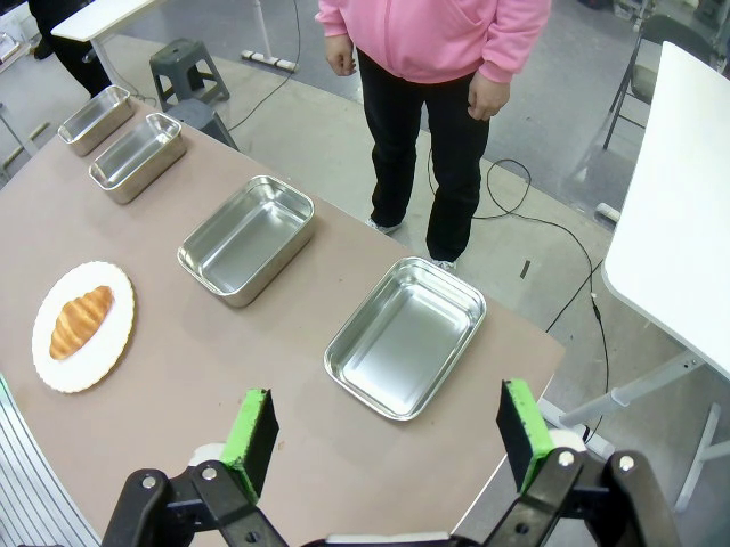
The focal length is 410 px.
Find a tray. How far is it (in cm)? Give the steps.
Position in the image: (399, 347)
Edges: (361, 304), (451, 368)
Apparent span = √((451 - 361)² + (368 - 304)²) = 110 px
Actual span ≈ 13.0 cm
Depth = focal length · actual span / apparent span = 410 · 13.0 / 110 = 48.5 cm
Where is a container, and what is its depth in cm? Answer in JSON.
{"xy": [148, 141], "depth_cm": 71.9}
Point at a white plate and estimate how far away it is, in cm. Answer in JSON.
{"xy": [72, 375], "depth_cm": 49.0}
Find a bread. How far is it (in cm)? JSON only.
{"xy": [82, 316], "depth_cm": 51.9}
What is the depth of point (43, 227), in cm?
65.4
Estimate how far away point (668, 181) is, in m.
0.647
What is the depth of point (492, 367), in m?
0.492
